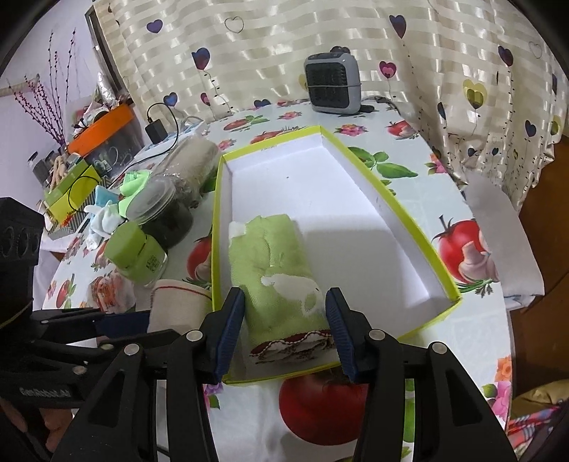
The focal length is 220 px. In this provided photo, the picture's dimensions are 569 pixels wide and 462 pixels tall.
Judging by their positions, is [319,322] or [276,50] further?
[276,50]

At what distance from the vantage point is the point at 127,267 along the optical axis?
6.94 inches

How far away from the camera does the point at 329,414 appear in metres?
0.102

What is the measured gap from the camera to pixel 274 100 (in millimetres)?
520

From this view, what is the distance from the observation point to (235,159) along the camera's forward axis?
29.9 cm

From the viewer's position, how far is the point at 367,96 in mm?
455

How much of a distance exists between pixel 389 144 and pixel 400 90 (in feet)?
1.045

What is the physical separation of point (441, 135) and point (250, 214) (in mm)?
477

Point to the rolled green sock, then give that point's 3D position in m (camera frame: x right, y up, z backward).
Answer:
(277, 281), at (-0.003, -0.024, -0.124)

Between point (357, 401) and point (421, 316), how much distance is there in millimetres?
75

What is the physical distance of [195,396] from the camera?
0.047 meters

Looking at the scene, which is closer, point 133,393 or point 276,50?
point 133,393

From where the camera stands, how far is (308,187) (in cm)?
24.4

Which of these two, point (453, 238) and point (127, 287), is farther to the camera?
point (127, 287)

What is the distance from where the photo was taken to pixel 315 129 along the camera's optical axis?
0.905 feet

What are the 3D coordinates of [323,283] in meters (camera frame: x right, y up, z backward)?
(0.031, -0.035, -0.165)

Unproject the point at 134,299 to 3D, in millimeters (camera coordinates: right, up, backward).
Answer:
(-170, -69, -201)

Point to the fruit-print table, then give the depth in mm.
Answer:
(445, 185), 191 mm

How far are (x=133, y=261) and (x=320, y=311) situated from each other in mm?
179
